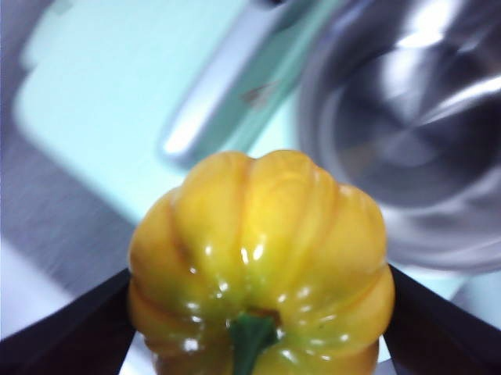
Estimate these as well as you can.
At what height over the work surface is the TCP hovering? 20.4cm.
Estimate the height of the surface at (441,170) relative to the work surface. 7.2cm.
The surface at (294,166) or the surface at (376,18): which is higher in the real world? The surface at (294,166).
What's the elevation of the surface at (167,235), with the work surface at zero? 24.5cm.
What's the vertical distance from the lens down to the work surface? 32.4cm.
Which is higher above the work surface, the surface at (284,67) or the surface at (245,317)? The surface at (245,317).
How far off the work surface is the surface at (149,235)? 24.4cm.
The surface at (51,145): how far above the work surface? 8.5cm.
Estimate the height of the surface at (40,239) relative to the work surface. 0.0cm.
